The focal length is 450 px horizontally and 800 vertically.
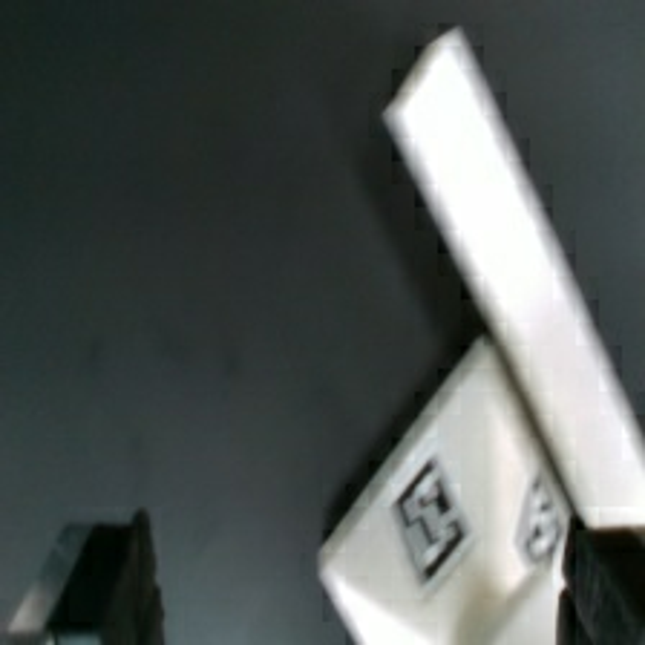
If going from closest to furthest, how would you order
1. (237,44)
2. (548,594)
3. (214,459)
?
(548,594) → (237,44) → (214,459)

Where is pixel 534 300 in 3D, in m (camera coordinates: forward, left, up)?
(0.151, -0.069, 0.003)

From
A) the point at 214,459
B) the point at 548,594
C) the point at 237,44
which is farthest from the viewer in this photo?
the point at 214,459

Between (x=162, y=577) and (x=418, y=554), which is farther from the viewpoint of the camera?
(x=162, y=577)

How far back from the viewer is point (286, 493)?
0.191 m

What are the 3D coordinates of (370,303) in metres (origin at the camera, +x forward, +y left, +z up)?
(0.181, -0.017, 0.003)

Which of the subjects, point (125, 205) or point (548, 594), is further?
point (125, 205)

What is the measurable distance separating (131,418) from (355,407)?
9.1cm

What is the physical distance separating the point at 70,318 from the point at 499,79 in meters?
0.173

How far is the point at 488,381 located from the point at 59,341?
16.7 cm

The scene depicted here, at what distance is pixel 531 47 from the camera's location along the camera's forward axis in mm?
169

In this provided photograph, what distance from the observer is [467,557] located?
168 millimetres

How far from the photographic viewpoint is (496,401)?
0.173 m

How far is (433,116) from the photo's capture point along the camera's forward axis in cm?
14.3

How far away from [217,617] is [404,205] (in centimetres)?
12.7

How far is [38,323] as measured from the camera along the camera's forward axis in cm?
17.9

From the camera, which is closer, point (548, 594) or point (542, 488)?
point (548, 594)

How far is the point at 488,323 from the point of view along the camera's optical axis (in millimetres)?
182

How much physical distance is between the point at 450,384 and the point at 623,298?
7.2cm

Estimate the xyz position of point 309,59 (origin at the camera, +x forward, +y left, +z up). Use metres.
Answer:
(0.168, 0.006, 0.054)

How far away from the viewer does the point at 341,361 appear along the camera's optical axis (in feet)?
0.603

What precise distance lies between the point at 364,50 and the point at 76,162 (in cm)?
11.0

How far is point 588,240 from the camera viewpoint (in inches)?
7.04
